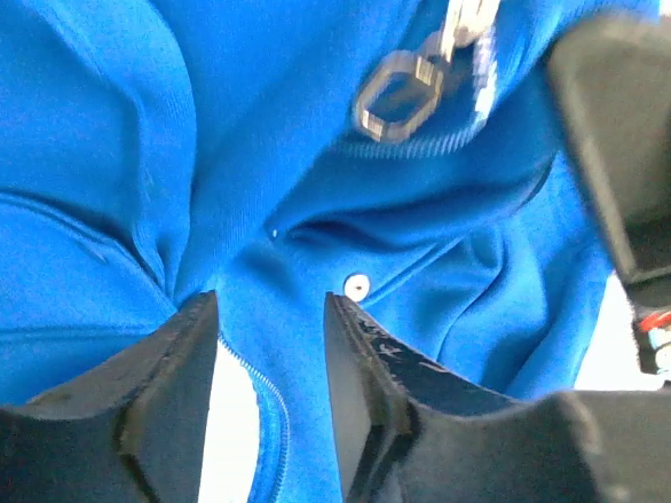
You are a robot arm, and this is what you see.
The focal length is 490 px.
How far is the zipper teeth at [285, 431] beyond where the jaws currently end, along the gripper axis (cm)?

2.0

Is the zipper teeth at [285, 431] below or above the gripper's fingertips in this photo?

below

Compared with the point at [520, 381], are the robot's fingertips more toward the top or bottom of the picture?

top

